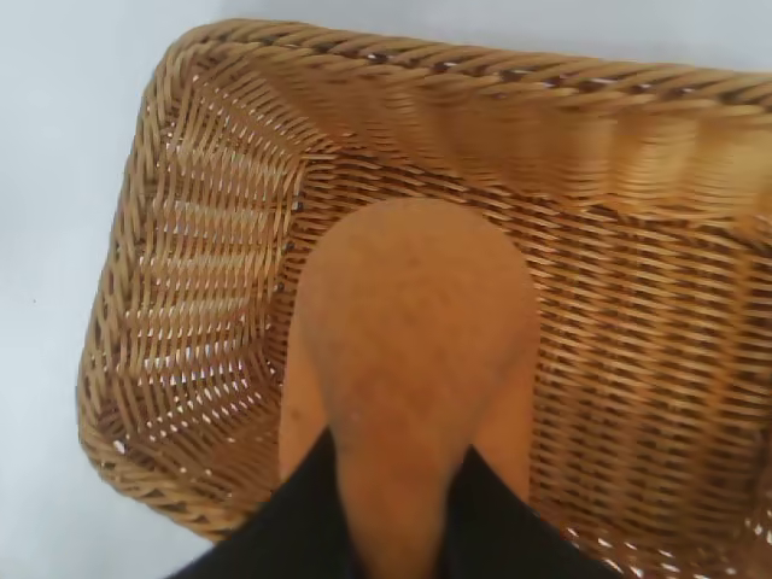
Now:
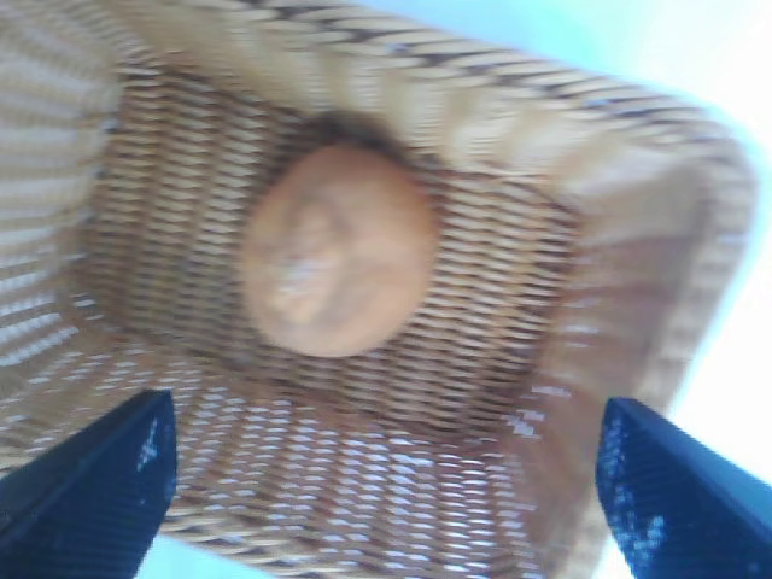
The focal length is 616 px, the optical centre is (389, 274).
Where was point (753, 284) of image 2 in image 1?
out of view
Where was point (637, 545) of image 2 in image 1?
on the gripper
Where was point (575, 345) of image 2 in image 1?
out of view
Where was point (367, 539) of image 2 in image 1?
out of view
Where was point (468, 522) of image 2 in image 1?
out of view
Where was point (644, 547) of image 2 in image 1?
on the gripper
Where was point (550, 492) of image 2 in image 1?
out of view
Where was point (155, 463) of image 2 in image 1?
on the gripper
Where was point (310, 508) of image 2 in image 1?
out of view
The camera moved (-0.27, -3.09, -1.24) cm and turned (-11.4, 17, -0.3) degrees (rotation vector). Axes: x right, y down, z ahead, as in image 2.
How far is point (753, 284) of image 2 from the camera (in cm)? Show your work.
Match in image 1: out of view, so can't triangulate
Estimated depth: about 27.7 cm
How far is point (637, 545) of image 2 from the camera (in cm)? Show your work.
Match in image 1: it moves with the camera, so can't triangulate
Estimated depth: about 10.7 cm
